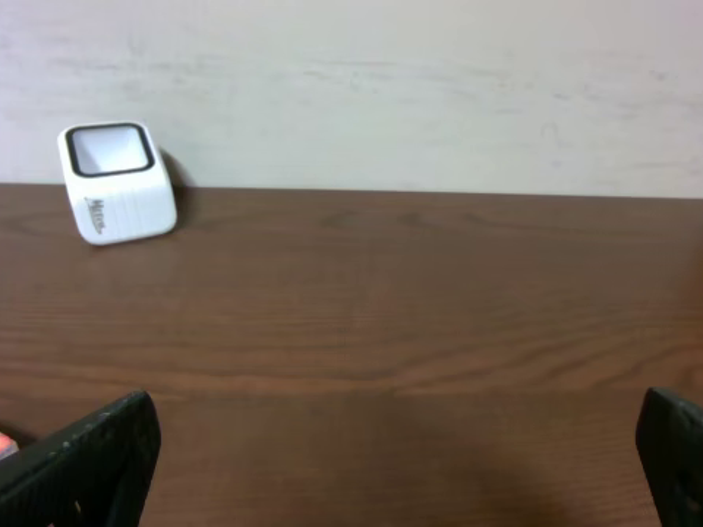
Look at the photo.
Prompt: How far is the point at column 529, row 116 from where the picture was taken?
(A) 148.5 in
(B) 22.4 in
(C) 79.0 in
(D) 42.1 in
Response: (B)

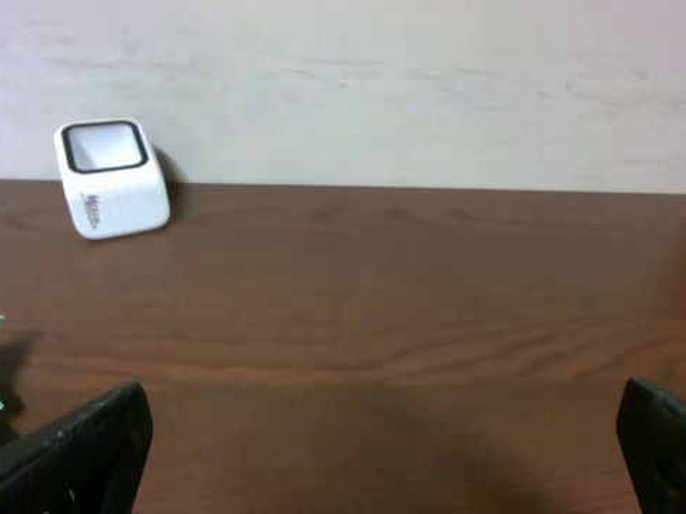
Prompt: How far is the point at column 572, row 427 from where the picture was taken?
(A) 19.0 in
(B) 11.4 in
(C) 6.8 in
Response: (B)

